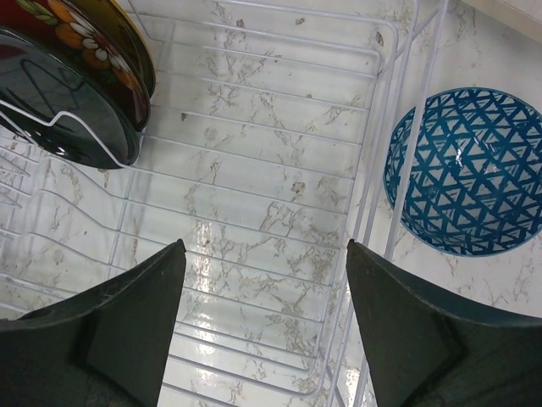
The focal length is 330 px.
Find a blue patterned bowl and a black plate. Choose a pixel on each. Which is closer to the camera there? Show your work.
Blue patterned bowl: pixel (472, 203), depth ≈ 26.4 cm
Black plate: pixel (40, 84), depth ≈ 22.1 cm
Depths: 22.1 < 26.4
Answer: black plate
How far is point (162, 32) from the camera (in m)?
0.322
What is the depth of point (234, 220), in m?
0.304
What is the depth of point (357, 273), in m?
0.130
